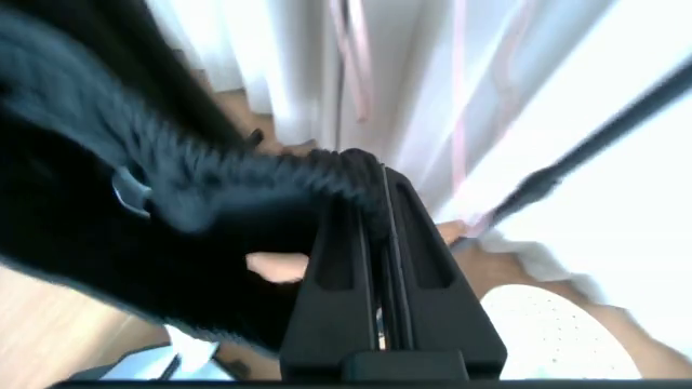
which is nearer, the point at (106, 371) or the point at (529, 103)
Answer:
the point at (529, 103)
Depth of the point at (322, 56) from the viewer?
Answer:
0.844 meters
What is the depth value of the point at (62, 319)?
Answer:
1.081 meters
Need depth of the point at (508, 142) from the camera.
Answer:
0.783 meters
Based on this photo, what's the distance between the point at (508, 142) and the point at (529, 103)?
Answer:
0.146 meters
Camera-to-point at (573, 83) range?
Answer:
0.597 meters
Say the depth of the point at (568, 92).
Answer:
0.622 meters
